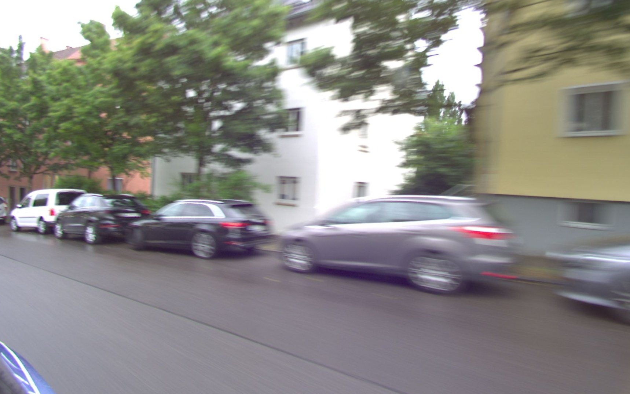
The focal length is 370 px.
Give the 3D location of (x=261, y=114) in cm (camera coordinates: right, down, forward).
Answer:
(-172, -256, 1168)

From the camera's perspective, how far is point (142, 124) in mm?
15483

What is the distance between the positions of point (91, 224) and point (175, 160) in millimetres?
9250

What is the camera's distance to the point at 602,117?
10.9 metres

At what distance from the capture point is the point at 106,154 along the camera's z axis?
1724cm

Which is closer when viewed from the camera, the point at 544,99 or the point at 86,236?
the point at 544,99

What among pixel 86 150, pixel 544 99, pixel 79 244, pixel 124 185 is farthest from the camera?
pixel 124 185

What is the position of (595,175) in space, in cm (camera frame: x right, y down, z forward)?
(682, -50, 891)

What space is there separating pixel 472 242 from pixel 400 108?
5.76 meters

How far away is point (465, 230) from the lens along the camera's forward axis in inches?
208

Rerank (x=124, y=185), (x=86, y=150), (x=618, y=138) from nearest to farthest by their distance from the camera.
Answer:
(x=618, y=138) < (x=86, y=150) < (x=124, y=185)

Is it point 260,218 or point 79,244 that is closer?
point 260,218

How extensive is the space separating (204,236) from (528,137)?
8829mm

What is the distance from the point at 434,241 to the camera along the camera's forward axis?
5.50 meters

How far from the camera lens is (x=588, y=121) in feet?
36.5

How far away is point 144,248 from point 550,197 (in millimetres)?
11100

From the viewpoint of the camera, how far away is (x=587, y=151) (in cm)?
901

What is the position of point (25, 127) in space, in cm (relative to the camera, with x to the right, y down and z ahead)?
(-1943, -457, 2444)

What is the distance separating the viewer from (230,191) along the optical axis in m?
11.8

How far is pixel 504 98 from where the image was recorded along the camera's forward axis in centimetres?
1021

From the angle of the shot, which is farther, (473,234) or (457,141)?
(457,141)

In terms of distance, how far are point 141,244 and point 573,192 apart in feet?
37.5

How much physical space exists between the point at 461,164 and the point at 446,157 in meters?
0.91
